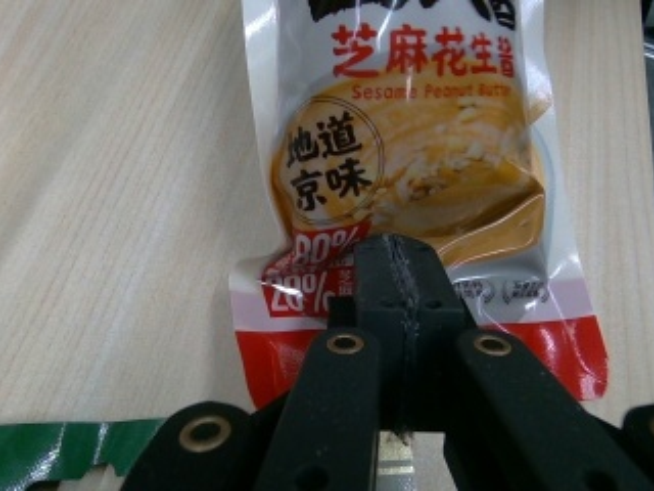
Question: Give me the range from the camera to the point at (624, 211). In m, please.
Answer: 0.130 m

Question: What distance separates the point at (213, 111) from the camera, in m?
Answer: 0.130 m

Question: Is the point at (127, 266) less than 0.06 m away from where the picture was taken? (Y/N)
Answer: N

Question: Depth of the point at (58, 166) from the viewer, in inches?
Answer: 4.7 in

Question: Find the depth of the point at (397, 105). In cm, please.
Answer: 10.7 cm

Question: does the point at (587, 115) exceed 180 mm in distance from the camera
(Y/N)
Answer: N

